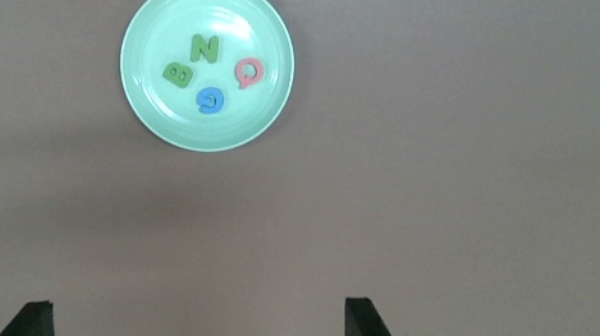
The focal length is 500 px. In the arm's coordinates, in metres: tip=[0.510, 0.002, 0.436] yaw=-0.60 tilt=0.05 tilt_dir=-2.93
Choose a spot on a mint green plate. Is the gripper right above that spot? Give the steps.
Mint green plate: at (207, 55)
Where the gripper would land: (232, 123)
Error right in the image ≈ -0.028 m
Error up in the image ≈ 0.080 m
Image right, in the arm's axes = (cos(yaw), sin(yaw)) = (cos(-0.60), sin(-0.60)) = (0.825, -0.565)
Image up, in the arm's axes = (-sin(yaw), cos(yaw)) = (0.565, 0.825)
Move = error right * image right + error up * image up = -0.028 * (0.825, -0.565) + 0.080 * (0.565, 0.825) = (0.022, 0.082) m
New position = tip + move = (0.510, 0.002) + (0.022, 0.082) = (0.532, 0.084) m
Distance to move = sqrt(0.022^2 + 0.082^2) = 0.085 m
Lined up (within 0.02 m)? 0.085 >= 0.02, so no
